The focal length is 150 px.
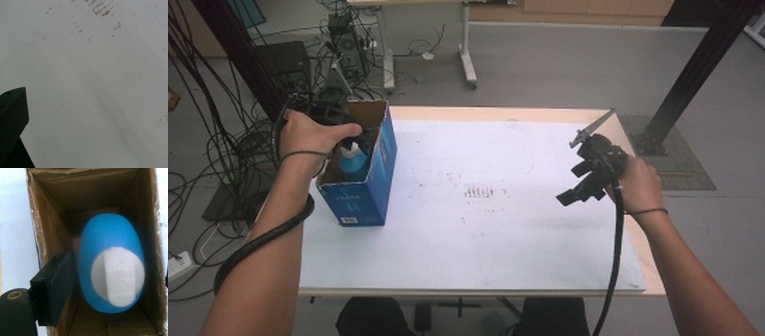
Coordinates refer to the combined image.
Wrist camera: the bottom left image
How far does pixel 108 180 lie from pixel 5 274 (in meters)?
0.263

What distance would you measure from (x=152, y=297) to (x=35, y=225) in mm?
119

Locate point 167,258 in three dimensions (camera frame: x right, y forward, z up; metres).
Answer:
(0.160, 0.272, -0.013)

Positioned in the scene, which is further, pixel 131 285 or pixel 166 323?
pixel 166 323

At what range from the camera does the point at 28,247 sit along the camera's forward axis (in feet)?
0.987

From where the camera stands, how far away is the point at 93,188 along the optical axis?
0.160 metres

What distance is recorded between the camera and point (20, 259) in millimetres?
304

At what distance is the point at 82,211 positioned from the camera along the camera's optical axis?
26.0cm

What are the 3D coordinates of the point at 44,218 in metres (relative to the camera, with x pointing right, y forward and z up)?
(-0.033, 0.135, 0.029)

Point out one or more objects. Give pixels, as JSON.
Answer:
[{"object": "blue bottle", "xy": [112, 262]}]

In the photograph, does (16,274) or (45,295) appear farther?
(16,274)

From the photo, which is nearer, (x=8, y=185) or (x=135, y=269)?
(x=135, y=269)

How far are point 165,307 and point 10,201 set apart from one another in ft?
1.011

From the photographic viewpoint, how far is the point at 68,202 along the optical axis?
0.197 m

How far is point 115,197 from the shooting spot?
0.198 metres

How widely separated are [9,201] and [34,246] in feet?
0.315

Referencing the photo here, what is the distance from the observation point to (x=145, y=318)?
14.7 cm

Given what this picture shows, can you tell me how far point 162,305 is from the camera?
117mm
